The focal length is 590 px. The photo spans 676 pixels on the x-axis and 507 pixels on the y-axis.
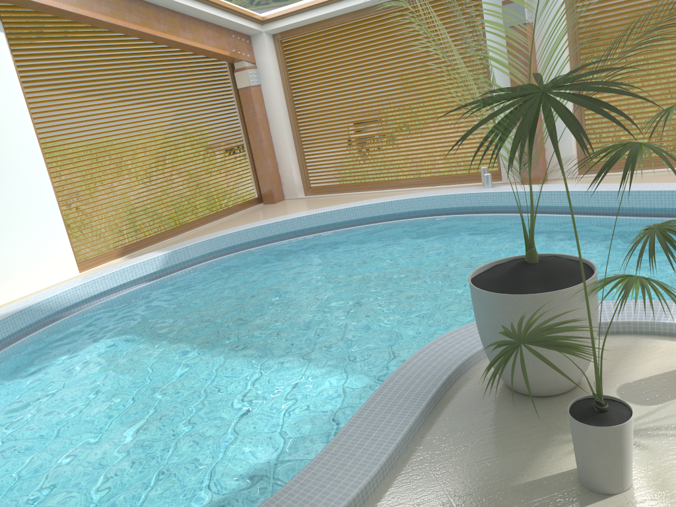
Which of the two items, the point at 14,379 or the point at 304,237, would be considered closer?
the point at 14,379

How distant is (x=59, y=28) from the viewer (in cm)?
849

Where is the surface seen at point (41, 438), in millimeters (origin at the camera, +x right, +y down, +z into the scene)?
(-2184, 1361, 4318)

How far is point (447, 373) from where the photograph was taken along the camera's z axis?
135 inches

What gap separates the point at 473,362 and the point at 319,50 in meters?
8.18

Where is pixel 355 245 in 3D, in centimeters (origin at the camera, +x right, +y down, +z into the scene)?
(24, -11, 805)

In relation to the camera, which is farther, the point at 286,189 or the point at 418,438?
the point at 286,189

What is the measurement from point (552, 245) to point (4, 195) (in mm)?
6663

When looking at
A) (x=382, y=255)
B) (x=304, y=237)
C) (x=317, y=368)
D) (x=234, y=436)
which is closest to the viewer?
(x=234, y=436)

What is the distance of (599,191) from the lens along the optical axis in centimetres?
705

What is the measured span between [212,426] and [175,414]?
1.37 ft

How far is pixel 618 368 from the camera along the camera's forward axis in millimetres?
3286

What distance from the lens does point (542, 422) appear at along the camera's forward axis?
293 centimetres

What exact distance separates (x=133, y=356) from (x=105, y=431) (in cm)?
141

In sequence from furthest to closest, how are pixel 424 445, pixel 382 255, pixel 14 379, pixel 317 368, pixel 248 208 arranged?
pixel 248 208
pixel 382 255
pixel 14 379
pixel 317 368
pixel 424 445

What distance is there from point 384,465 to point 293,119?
900 centimetres

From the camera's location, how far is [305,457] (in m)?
3.46

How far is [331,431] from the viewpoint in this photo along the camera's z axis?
3.68 meters

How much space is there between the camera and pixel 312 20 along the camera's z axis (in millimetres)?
9942

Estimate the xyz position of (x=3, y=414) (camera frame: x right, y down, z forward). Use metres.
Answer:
(-2.77, 1.33, 4.85)

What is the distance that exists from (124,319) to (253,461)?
3.78 metres

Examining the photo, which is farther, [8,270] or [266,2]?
[266,2]

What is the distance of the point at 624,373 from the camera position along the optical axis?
322cm
